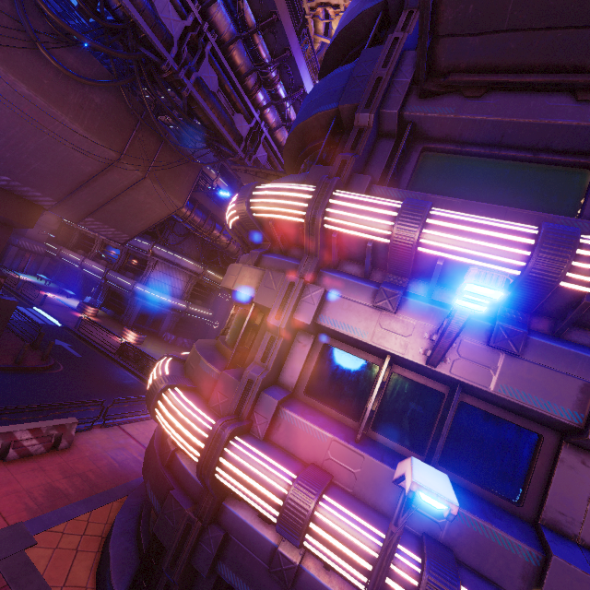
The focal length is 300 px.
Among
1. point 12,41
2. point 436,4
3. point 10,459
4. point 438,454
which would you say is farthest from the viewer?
point 12,41

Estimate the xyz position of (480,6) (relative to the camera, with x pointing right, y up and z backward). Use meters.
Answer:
(2.95, 4.58, -4.69)

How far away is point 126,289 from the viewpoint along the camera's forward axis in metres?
31.9

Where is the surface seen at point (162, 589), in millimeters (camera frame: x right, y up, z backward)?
(-2360, -5253, -5262)

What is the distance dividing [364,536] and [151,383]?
480 centimetres

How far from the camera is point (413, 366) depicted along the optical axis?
5.09 metres

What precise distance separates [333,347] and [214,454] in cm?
293

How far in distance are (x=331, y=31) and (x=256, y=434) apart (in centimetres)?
2281

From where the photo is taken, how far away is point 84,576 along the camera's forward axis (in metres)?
6.48

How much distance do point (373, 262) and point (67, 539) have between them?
9.65m

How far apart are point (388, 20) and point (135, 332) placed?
2735 cm

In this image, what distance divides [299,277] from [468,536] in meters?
4.66

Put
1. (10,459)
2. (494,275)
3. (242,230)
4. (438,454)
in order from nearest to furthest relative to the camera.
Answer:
(494,275) < (438,454) < (242,230) < (10,459)

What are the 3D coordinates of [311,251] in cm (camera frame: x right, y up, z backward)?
(31, 85, -572)

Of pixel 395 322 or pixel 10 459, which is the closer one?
pixel 395 322

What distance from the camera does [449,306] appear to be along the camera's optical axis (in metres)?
5.00

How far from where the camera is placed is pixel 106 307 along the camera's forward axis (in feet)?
111

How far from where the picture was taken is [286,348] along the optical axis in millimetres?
5945

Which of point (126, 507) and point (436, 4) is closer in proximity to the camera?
point (436, 4)

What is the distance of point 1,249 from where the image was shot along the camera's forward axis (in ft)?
46.1

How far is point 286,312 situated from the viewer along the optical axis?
561 centimetres

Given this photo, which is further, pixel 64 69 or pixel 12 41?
pixel 12 41

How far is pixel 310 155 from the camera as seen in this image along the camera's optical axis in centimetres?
834
